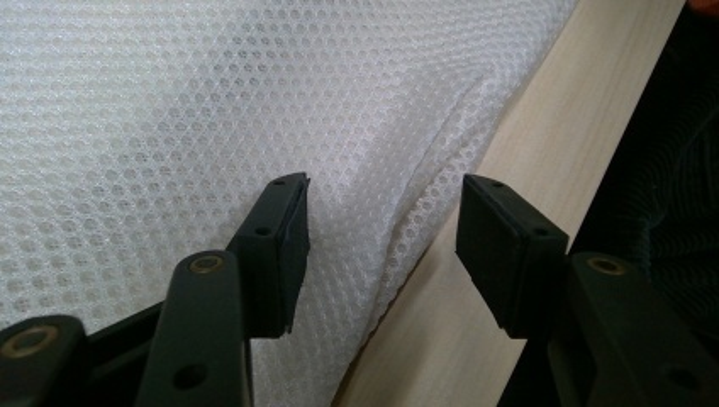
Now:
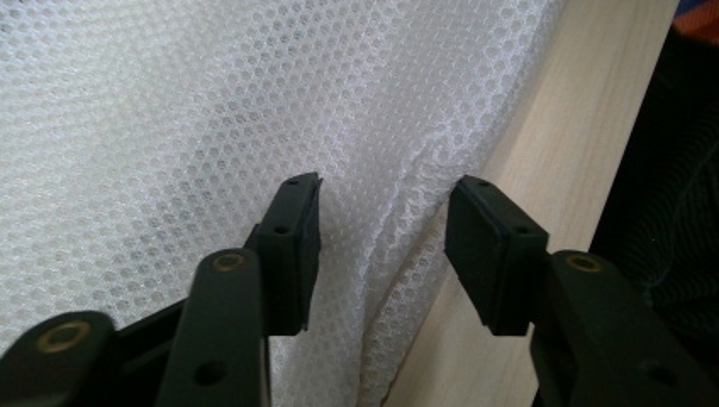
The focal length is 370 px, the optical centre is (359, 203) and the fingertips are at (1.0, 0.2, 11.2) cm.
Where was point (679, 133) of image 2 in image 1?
[684, 97]
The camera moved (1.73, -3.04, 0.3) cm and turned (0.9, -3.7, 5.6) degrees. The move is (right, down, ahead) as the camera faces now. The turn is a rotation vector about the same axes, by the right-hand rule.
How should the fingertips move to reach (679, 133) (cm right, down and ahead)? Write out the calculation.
In image 1: (684, 97)
Lens distortion: small
Corrected for the turn = (684, 97) rotated by (-0.9, 3.7, -5.6) degrees = (714, 63)
Parallax in y = 63 - 133 = -70 px
Pixels from centre = 63 - 203 = -140 px
Depth = (focal length * move down - pixels from centre * move ahead) / parallax = (370 * (-3.04) - (-140) * 0.3) / (-70) = (-1124.8 - (-42)) / (-70) = -1082.8 / (-70) = 15.5 cm
Right of the camera ~ 13.6 cm
Down from the camera ~ -3.0 cm
From the fingertips = (right, down, depth) - fingertips = (13.6, -3.0, 15.5) - (1.0, 0.2, 11.2) = (12.6, -3.2, 4.3) cm
Between the fingers? no
